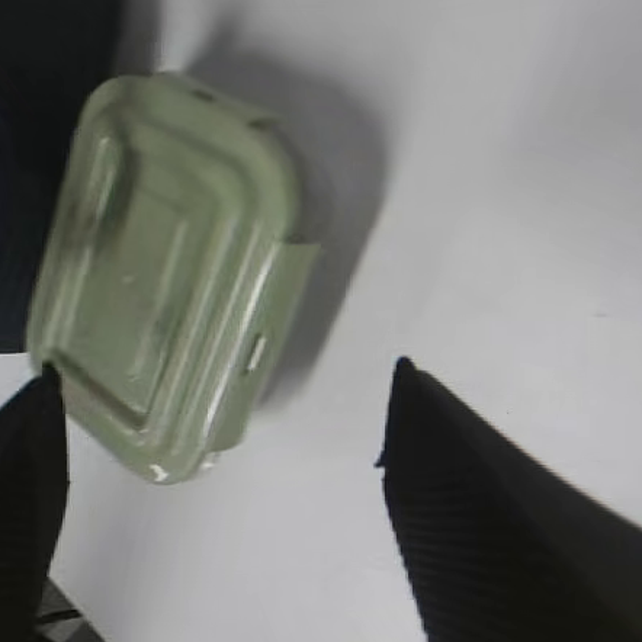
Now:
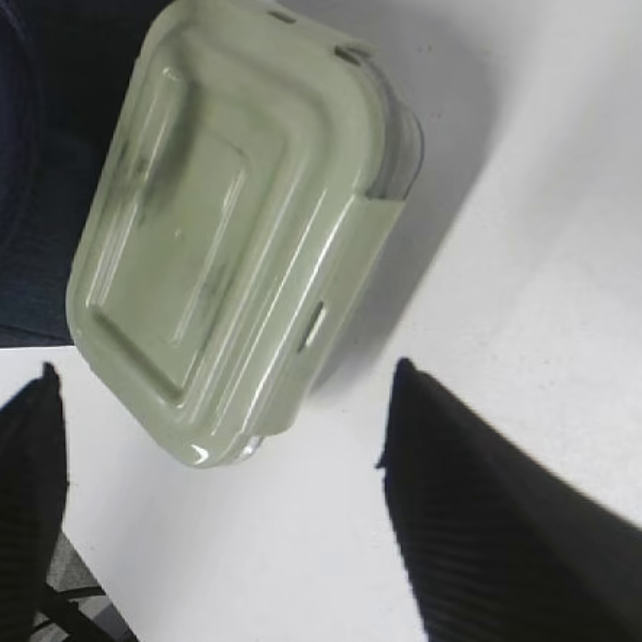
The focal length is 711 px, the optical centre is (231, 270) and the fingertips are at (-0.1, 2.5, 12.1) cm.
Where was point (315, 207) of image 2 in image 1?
[247, 254]
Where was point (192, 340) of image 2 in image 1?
[150, 372]
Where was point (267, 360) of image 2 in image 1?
[218, 386]
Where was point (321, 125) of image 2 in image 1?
[244, 185]
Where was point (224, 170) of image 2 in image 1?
[163, 225]
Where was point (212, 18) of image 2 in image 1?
[143, 96]
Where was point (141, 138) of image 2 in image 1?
[87, 198]
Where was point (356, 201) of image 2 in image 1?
[280, 247]
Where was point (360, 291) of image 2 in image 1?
[290, 321]
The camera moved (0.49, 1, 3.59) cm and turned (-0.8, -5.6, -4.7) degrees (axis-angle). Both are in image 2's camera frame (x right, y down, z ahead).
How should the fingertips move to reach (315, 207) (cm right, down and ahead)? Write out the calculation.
Same point in image 1: (247, 254)
Lens distortion: small
With the camera's turn undone = (247, 254) rotated by (0.8, 5.6, 4.7) degrees = (319, 248)
Disparity in y = 248 − 207 = 41 px
Pixels from centre = 248 − 270 = -22 px
Depth = (focal length × move down − pixels from centre × move ahead) ÷ disparity = (711 × 1 − (-22) × 3.59) ÷ 41 = (711 − (-78.98)) ÷ 41 = 789.98 ÷ 41 = 19.3 cm
Right of the camera = (x − centre x) × depth ÷ focal length = (315 − 231) × 19.3 ÷ 711 = 2.3 cm
Down from the camera = (y − centre y) × depth ÷ focal length = (207 − 270) × 19.3 ÷ 711 = -1.7 cm
Offset = (right, down, depth) − fingertips = (2.3, -1.7, 19.3) − (-0.1, 2.5, 12.1) = (2.4, -4.2, 7.2) cm
Between the fingers? no
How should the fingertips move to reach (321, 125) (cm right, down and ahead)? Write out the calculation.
Same point in image 1: (244, 185)
Lens distortion: small
With the camera's turn undone = (244, 185) rotated by (0.8, 5.6, 4.7) degrees = (321, 179)
Disparity in y = 179 − 125 = 54 px
Pixels from centre = 179 − 270 = -91 px
Depth = (focal length × move down − pixels from centre × move ahead) ÷ disparity = (711 × 1 − (-91) × 3.59) ÷ 54 = (711 − (-326.69)) ÷ 54 = 1037.69 ÷ 54 = 19.2 cm
Right of the camera = (x − centre x) × depth ÷ focal length = (321 − 231) × 19.2 ÷ 711 = 2.4 cm
Down from the camera = (y − centre y) × depth ÷ focal length = (125 − 270) × 19.2 ÷ 711 = -3.9 cm
Offset = (right, down, depth) − fingertips = (2.4, -3.9, 19.2) − (-0.1, 2.5, 12.1) = (2.5, -6.4, 7.1) cm
Between the fingers? no
